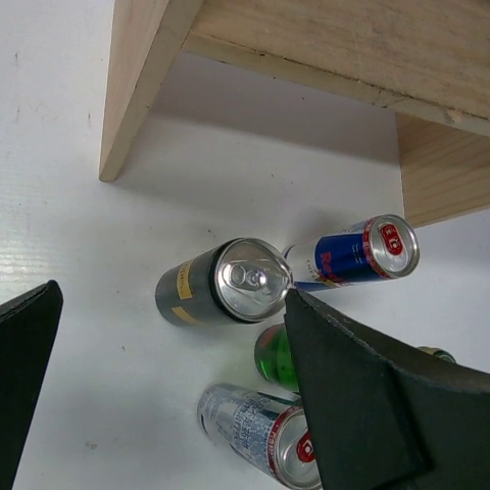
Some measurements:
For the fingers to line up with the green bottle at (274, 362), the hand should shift 8.5 centimeters to the right.
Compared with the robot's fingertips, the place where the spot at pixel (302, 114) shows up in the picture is higher.
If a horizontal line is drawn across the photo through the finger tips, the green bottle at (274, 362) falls below it.
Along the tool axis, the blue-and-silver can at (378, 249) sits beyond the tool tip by 11.9 centimeters.
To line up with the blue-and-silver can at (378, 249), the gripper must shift right.
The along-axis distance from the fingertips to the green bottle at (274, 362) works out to 7.2 centimeters.
